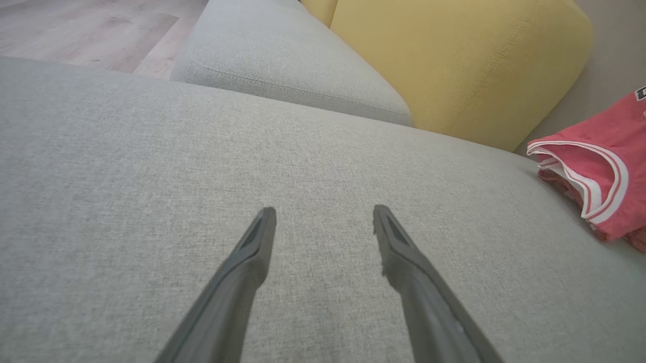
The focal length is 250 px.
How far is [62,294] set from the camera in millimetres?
101

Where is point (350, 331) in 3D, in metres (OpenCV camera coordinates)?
(0.014, 0.073, 0.129)

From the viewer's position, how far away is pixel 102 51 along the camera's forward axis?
1.039m

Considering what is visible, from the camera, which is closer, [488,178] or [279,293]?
[279,293]

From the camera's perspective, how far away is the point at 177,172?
0.555ft

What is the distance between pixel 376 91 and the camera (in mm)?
602

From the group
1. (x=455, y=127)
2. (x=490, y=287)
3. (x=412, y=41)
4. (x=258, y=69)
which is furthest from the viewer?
(x=412, y=41)

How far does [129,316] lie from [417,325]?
11.8 cm

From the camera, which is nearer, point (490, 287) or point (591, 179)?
point (490, 287)

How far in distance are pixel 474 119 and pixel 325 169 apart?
0.546m

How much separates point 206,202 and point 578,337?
11.51 inches

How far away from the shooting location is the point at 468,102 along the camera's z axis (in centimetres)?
57.2

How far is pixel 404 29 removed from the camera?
2.489 ft

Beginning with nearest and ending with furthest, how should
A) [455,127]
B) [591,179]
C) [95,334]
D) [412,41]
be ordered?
[95,334] → [591,179] → [455,127] → [412,41]

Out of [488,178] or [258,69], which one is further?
[258,69]

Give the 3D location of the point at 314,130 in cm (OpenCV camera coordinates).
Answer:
(-1.0, -7.0, 27.8)

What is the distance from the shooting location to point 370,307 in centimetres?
14.2

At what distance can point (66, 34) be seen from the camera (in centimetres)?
106.5

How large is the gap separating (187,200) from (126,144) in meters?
0.073

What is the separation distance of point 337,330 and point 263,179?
11.6cm

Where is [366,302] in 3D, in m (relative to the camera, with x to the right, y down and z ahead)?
(0.026, 0.064, 0.143)

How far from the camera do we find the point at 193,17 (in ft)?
6.129

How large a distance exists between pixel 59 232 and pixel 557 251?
0.403 meters
